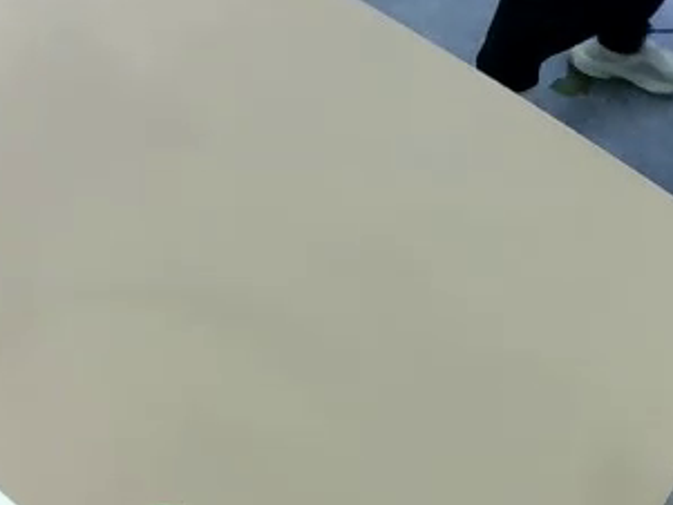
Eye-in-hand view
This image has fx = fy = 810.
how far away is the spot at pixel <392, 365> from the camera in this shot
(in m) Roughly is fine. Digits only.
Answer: 0.69
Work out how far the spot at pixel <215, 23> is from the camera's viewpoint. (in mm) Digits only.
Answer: 825
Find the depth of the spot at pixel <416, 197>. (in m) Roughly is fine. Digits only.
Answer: 0.76
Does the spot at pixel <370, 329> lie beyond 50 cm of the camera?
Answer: Yes
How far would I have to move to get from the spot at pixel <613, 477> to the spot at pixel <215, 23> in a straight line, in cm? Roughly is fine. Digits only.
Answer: 59
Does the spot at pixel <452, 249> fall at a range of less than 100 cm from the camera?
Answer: Yes
